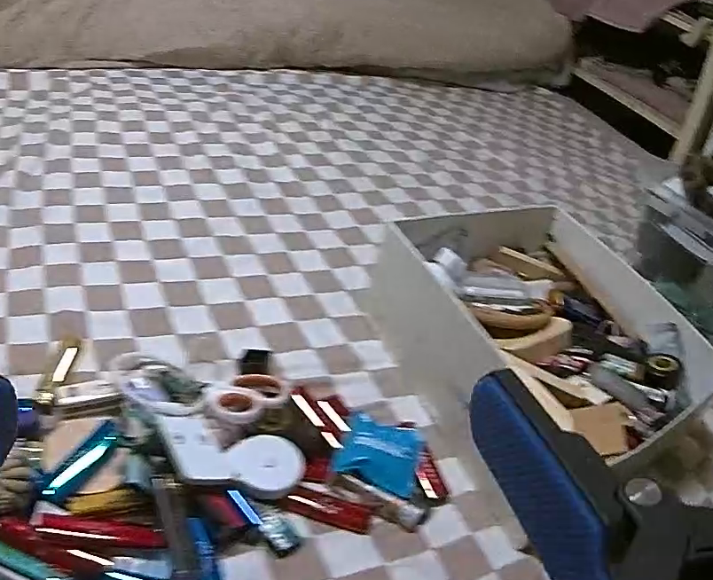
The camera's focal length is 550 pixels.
Measured from the camera, the point at column 323, row 84 is 108.1 cm away.
The estimated distance from the point at column 265, row 294 to the point at column 297, row 251 is 9.3 cm.
The depth of the point at column 297, row 251 is 63.0 cm.
Relative to the camera, the point at column 256, row 317 is deeper than the point at column 115, row 572 by 24.5 cm.
